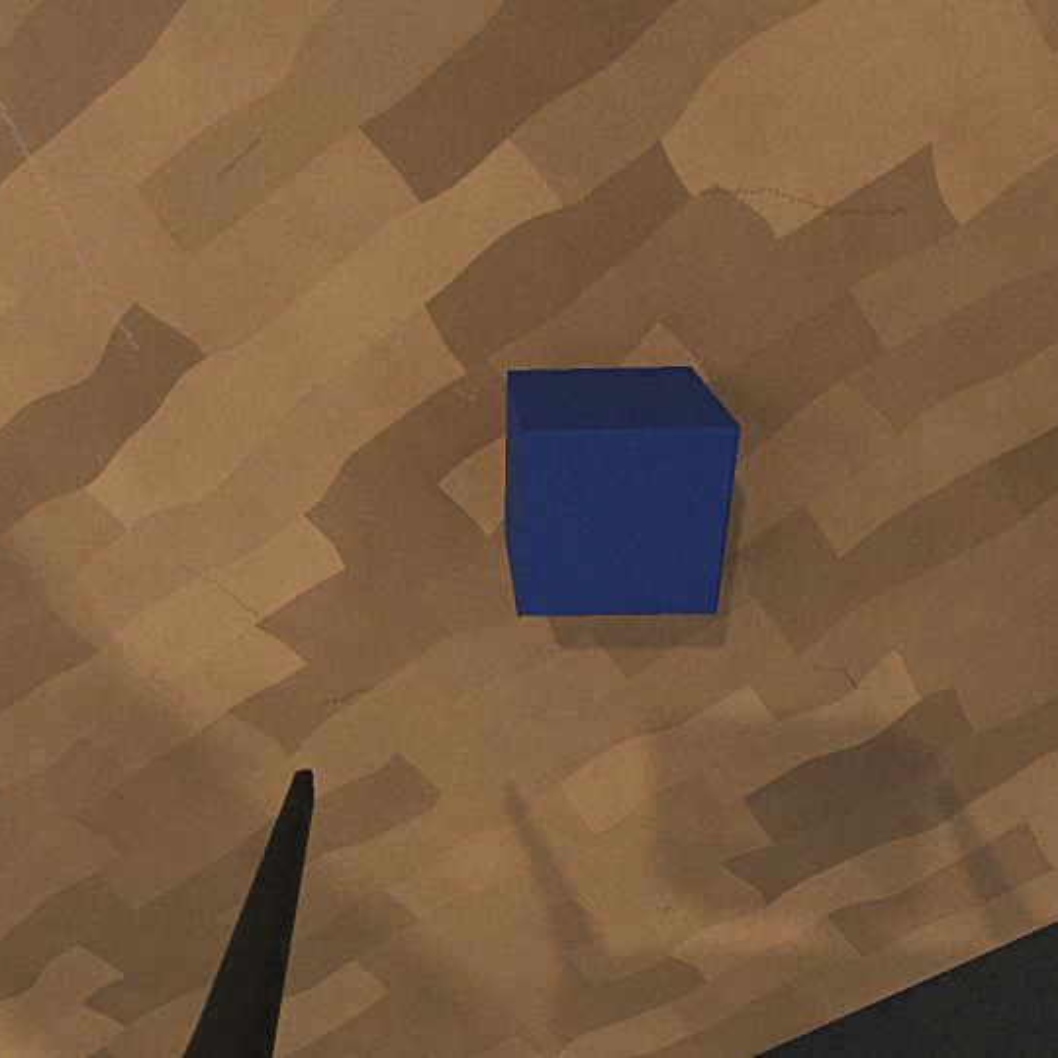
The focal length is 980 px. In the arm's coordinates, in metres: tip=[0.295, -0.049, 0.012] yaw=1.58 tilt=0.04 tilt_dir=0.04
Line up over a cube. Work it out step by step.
Cube: at (616, 490)
Spot straight below the gripper: (618, 575)
Gap right in the picture ≈ -0.001 m
Gap up in the picture ≈ 0.015 m
Picture right, in the arm's axes = (cos(yaw), sin(yaw)) = (cos(1.58), sin(1.58)) = (-0.009, 1.000)
Picture up, in the arm's axes = (-sin(yaw), cos(yaw)) = (-1.000, -0.009)
Move = gap right × picture right + gap up × picture up = -0.001 × (-0.009, 1.000) + 0.015 × (-1.000, -0.009) = (-0.015, -0.001) m
Goal = tip + move = (0.295, -0.049) + (-0.015, -0.001) = (0.280, -0.050) m
Distance to move = √((-0.015)² + (-0.001)²) = 0.015 m
Lined up before the move (within 0.02 m)? 0.015 < 0.02, so yes
